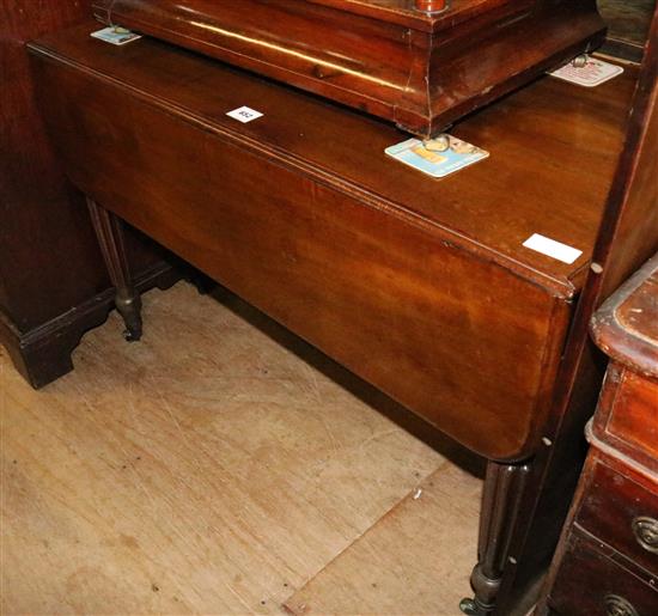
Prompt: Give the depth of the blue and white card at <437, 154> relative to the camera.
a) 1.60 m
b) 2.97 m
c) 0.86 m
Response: a)

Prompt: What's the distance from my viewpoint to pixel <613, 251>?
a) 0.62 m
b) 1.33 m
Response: b)

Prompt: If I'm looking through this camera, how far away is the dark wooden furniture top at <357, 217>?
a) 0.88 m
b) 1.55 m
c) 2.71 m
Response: b)

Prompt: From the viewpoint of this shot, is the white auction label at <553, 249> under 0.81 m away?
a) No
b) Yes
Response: a)

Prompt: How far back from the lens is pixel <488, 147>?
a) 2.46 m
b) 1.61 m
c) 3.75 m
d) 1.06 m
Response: b)

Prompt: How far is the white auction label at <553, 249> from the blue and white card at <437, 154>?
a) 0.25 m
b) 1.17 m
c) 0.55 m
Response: a)

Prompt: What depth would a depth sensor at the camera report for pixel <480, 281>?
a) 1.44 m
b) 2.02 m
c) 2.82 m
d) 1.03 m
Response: a)

